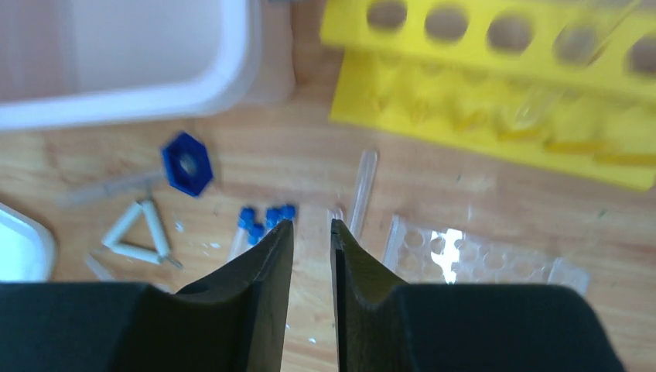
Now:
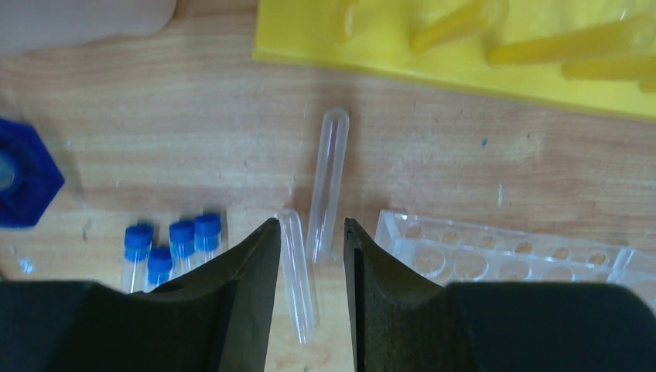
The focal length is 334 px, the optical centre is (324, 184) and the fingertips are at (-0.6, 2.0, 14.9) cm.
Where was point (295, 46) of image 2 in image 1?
[350, 115]
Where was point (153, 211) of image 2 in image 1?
[257, 201]
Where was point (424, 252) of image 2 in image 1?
[417, 247]
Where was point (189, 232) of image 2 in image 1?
[276, 215]
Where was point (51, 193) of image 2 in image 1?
[208, 182]
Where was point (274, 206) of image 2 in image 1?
[328, 204]
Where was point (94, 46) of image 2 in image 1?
[249, 109]
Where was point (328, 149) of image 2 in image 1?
[362, 173]
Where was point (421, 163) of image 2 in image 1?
[419, 187]
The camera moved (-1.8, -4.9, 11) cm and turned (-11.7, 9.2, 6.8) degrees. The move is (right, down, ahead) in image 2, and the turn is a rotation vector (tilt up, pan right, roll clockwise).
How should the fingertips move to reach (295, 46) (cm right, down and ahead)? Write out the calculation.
Match in image 1: (350, 115)
Lens distortion: small, but there's too little parallax to triangulate reliably
Depth ≈ 13.6 cm
Right of the camera = (x − centre x) × depth / focal length = (295 − 324) × 13.6 / 334 = -1.2 cm
Down from the camera = (y − centre y) × depth / focal length = (46 − 184) × 13.6 / 334 = -5.6 cm
Offset = (right, down, depth) − fingertips = (-1.2, -5.6, 13.6) − (-0.6, 2.0, 14.9) = (-0.6, -7.6, -1.3) cm
Would closing now pinch that exact spot? no
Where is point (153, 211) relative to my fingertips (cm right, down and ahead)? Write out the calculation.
Match in image 1: (257, 201)
Lens distortion: small
Corrected for the turn = (257, 201) rotated by (11.7, -9.2, -6.8) degrees = (196, 143)
Disparity in y = 143 − 211 = -68 px
Pixels from centre = 143 − 184 = -41 px
Depth = (focal length × move down − pixels from centre × move ahead) / disparity = (334 × (-4.9) − (-41) × 11) / (-68) = (-1636.6 − (-451)) / (-68) = -1185.6 / (-68) = 17.4 cm
Right of the camera ≈ -9.0 cm
Down from the camera ≈ 1.5 cm
Offset = (right, down, depth) − fingertips = (-9.0, 1.5, 17.4) − (-0.6, 2.0, 14.9) = (-8.4, -0.5, 2.5) cm
Would closing now pinch that exact spot? no
